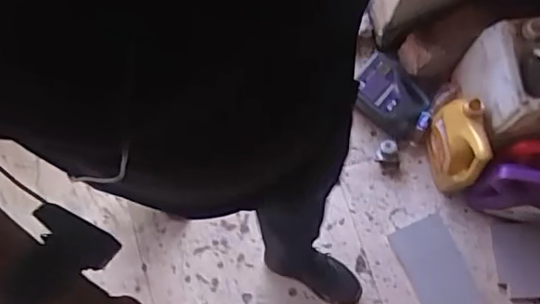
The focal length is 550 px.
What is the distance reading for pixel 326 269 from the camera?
1361mm

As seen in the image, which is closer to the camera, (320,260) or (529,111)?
(529,111)

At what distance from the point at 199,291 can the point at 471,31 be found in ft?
3.13

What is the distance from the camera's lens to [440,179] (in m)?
1.38

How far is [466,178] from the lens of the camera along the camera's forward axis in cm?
131.3

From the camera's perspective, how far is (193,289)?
4.658 ft

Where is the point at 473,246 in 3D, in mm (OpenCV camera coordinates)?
(541, 251, 1415)

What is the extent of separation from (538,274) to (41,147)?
1271 millimetres

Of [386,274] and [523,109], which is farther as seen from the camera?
[386,274]

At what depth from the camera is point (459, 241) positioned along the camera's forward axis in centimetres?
141.9

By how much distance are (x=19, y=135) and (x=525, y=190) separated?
1.10 m

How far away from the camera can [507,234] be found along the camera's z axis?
140.3cm

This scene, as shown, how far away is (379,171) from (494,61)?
42.5cm

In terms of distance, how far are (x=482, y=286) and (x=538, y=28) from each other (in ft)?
2.16

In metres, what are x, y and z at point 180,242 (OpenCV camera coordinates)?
(-0.235, 0.238, 1.449)

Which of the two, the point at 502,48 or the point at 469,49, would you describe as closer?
the point at 502,48

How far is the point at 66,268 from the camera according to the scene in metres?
0.45

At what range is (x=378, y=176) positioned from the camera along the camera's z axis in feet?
4.83

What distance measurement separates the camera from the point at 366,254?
1.43m

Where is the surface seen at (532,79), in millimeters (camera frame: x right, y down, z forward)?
(579, -160, 1178)

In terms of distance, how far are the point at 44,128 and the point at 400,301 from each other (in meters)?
1.12
